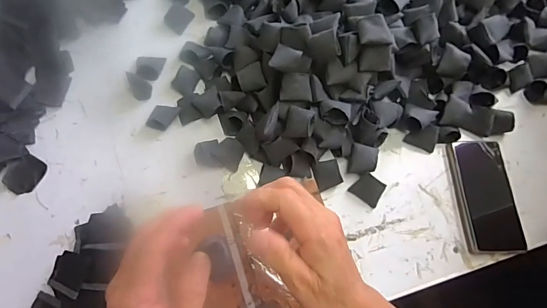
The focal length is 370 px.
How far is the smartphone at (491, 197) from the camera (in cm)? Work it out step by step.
Edges: (470, 141), (499, 252)
Real span across the view: about 16.1 cm
Apparent span = sqrt((499 - 470)^2 + (252 - 141)^2) = 115 px
Distance from the camera = focal length * real span / apparent span = 370 * 16.1 / 115 = 51.8 cm
